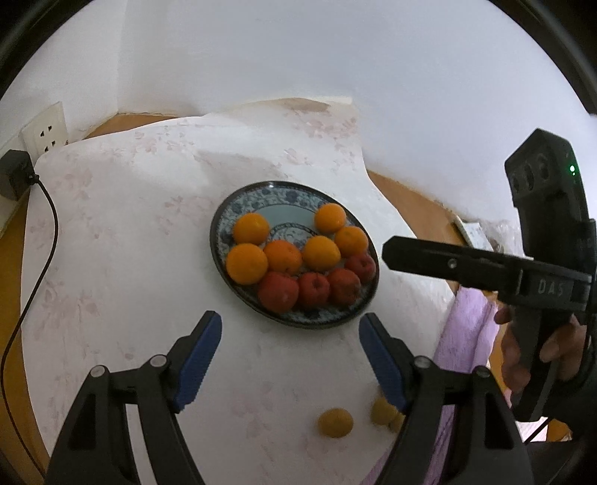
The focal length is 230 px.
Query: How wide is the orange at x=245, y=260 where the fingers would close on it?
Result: about 1.3 in
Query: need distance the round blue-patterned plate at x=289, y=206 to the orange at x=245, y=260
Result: about 4.8 in
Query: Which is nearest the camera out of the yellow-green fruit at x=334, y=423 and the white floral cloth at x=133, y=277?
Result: the yellow-green fruit
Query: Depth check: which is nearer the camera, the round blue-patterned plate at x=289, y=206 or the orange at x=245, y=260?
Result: the orange
